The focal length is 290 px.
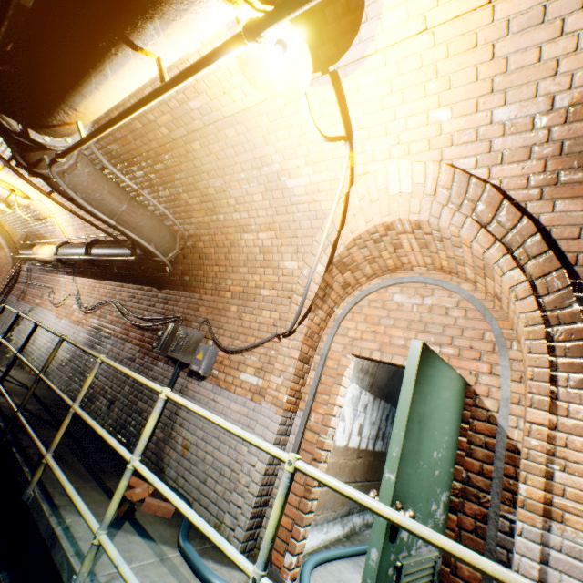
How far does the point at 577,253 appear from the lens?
201 centimetres

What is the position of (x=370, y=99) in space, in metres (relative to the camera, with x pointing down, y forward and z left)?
(-1.50, 2.28, -0.62)

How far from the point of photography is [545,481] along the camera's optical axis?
1.88 m

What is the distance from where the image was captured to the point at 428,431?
1.98m

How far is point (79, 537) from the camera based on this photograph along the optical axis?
225 centimetres

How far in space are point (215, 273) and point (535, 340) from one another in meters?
3.81

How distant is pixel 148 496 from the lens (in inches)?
119

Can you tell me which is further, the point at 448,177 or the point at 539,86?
the point at 448,177

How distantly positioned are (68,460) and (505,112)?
5.27m

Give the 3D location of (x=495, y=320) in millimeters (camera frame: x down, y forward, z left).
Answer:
(256, 2602, -1817)

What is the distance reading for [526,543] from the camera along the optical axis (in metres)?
1.78

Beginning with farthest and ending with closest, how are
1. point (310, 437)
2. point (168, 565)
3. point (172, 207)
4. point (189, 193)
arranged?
1. point (172, 207)
2. point (189, 193)
3. point (310, 437)
4. point (168, 565)

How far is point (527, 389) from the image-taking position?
2.03 meters

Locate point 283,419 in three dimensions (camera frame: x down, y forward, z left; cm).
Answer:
(134, 305, 8)

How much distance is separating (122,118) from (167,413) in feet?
12.6

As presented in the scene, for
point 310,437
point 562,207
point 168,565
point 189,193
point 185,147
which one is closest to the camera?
point 562,207

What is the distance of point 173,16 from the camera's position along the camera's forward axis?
1034 mm

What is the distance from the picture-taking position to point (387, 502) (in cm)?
164

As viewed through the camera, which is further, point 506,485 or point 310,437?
point 310,437

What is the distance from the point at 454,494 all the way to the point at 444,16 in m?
3.21

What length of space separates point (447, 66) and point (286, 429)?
3358 millimetres

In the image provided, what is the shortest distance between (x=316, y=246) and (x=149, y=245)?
204cm

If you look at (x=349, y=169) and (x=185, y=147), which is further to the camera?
(x=185, y=147)
